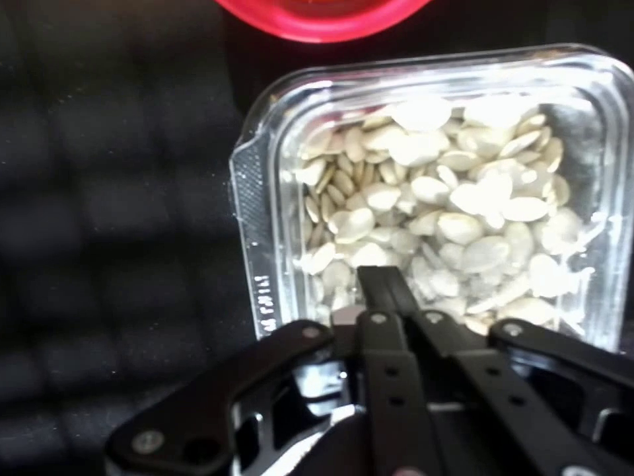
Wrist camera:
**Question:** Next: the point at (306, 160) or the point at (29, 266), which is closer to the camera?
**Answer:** Should be the point at (306, 160).

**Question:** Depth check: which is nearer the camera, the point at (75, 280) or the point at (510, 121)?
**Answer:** Closer: the point at (510, 121)

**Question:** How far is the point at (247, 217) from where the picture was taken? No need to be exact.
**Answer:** That's 19 centimeters.

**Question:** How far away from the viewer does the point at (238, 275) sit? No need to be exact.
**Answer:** Depth: 26 centimeters.

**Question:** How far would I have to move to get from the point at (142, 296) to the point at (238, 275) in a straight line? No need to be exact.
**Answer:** Straight line: 6 centimeters.

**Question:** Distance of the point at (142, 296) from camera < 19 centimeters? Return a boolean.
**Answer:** False

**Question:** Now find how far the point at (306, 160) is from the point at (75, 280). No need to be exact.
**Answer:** Around 15 centimeters, point to point.

